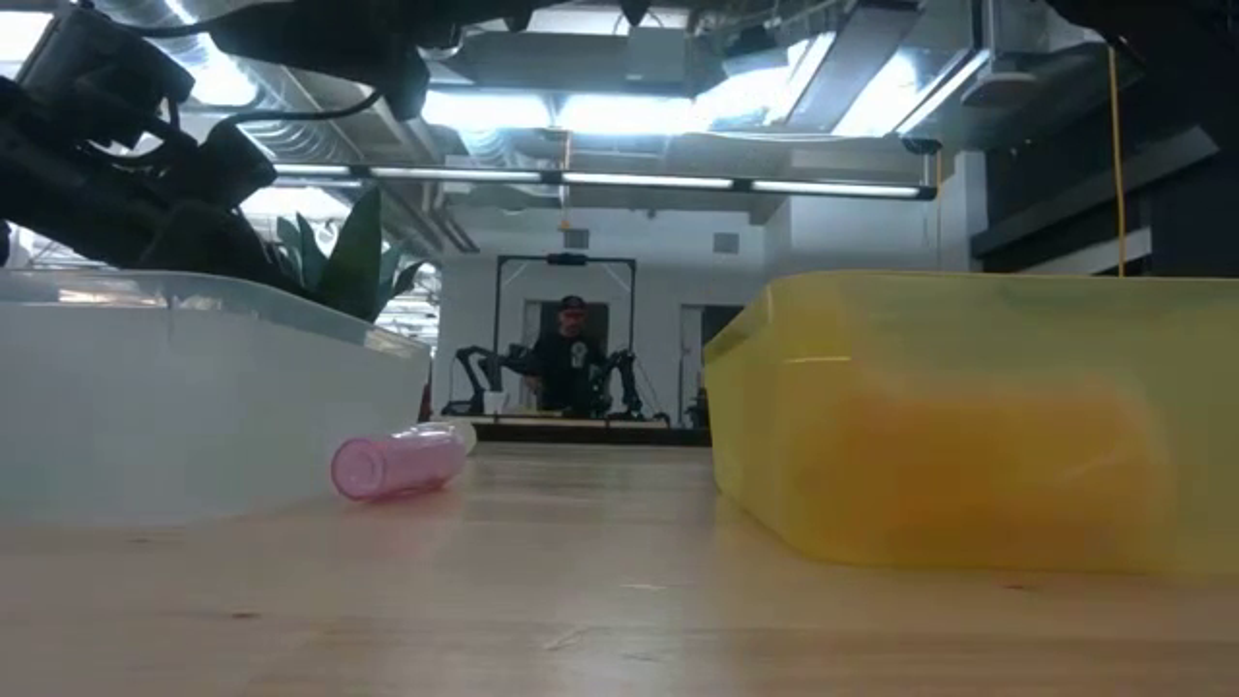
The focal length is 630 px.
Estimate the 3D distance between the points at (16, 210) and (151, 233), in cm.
11.4
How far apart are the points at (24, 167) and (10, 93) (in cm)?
5.5
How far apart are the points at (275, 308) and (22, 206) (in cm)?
14.2
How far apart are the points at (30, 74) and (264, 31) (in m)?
0.190
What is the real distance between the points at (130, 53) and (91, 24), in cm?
2.1
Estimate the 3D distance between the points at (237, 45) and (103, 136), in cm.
17.5
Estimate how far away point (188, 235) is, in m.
0.331
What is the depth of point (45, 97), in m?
0.357
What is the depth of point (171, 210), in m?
0.328
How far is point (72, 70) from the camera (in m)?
0.360
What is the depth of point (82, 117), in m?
0.373
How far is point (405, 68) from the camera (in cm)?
36.3
